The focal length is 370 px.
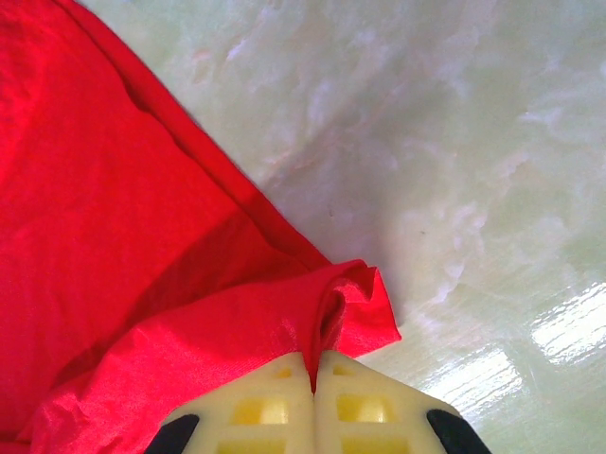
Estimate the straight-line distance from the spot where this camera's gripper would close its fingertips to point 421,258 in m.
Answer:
0.099

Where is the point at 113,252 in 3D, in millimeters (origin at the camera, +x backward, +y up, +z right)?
(-239, -16, -126)

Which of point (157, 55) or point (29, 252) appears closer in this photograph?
point (157, 55)

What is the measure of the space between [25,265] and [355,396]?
29.0cm

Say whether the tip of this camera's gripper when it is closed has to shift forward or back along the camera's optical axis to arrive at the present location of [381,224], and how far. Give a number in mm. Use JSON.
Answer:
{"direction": "forward", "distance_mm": 85}

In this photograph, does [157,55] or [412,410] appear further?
[157,55]

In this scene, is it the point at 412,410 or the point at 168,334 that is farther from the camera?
the point at 168,334

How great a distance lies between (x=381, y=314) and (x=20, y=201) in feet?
0.852

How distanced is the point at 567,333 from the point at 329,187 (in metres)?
0.123

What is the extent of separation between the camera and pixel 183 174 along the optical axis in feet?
0.703

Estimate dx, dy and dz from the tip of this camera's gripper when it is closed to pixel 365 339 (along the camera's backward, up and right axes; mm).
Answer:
(-89, -19, 27)

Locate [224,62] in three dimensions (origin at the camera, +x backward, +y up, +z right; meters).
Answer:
(-0.196, 0.088, -0.043)

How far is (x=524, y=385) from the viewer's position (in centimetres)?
16.4

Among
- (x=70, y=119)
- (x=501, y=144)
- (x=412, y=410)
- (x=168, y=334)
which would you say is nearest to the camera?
(x=412, y=410)

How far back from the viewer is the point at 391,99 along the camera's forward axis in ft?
0.555

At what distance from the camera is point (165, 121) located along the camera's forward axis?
21.3 cm

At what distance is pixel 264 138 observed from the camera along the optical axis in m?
0.194

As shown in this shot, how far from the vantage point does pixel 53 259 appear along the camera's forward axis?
0.258m

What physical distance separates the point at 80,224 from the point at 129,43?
0.120m

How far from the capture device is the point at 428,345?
0.582 feet

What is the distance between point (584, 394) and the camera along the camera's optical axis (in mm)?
156

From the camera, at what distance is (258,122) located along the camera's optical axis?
0.637 feet

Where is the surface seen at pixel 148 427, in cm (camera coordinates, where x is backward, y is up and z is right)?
(-23.8, -13.1, -10.3)

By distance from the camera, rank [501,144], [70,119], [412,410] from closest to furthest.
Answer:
[412,410] → [501,144] → [70,119]

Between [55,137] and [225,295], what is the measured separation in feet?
0.533

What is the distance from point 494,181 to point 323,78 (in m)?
0.092

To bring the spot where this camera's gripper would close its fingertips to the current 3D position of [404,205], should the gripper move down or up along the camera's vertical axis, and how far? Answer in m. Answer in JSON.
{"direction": "up", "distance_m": 0.047}
